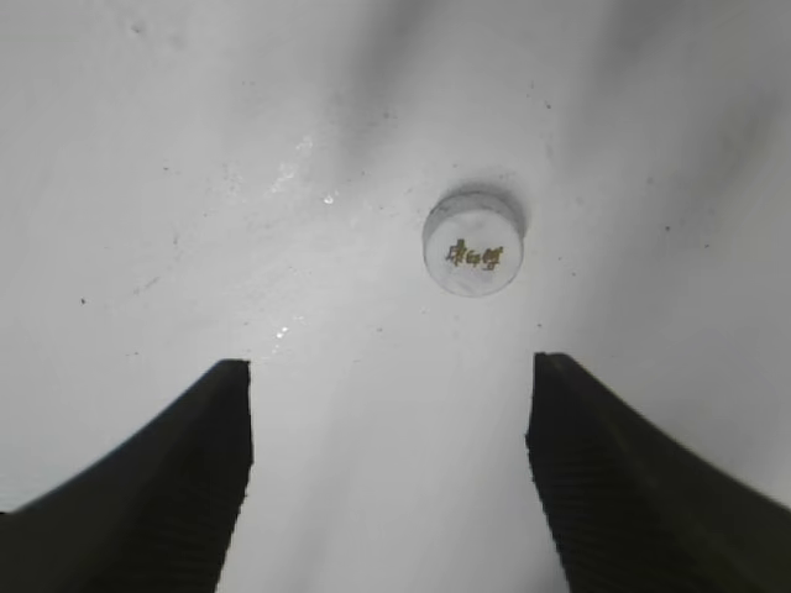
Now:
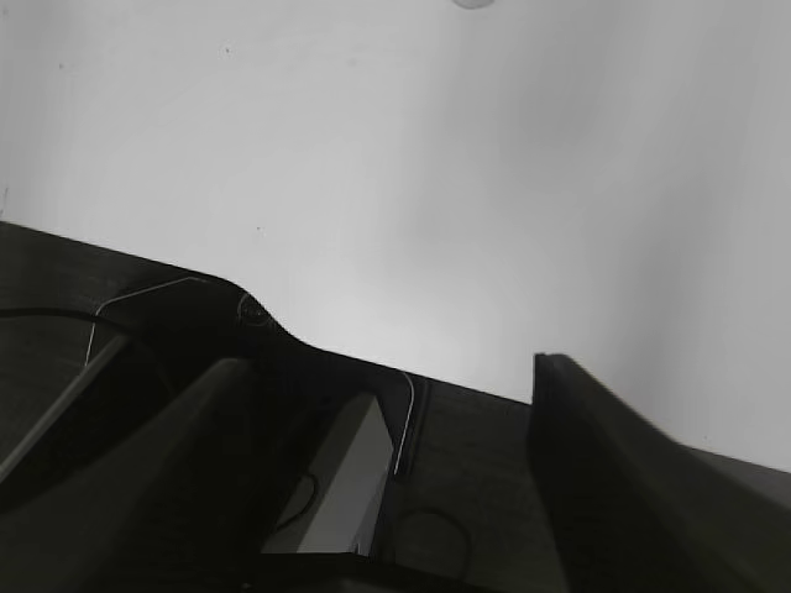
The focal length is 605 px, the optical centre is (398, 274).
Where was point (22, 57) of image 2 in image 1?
out of view
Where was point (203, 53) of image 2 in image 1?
[18, 304]
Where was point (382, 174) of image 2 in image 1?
[301, 468]
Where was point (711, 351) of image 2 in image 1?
out of view
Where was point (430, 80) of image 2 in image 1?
[367, 377]
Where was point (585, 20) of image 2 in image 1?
[606, 330]
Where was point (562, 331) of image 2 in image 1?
out of view
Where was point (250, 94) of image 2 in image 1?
[101, 361]
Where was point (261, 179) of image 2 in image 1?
hidden
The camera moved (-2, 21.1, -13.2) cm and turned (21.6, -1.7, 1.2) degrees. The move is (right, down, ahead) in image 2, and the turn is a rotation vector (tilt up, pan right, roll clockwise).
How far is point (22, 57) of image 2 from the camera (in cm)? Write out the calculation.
Same point in image 1: out of view, so can't triangulate
Depth by eye ≈ 34.5 cm
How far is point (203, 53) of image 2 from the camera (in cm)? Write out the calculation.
Same point in image 1: (18, 304)
Lens distortion: small
Without the rotation = (18, 304) rotated by (-21.6, 1.7, -1.2) degrees = (10, 555)
Parallax in y = 555 - 53 = 502 px
Pixels from centre = 555 - 274 = 281 px
Depth = (focal length · move down - pixels from centre · move ahead) / parallax = (605 · 21.1 - 281 · (-13.2)) / 502 = (12765.5 - (-3709.2)) / 502 = 16474.7 / 502 = 32.8 cm
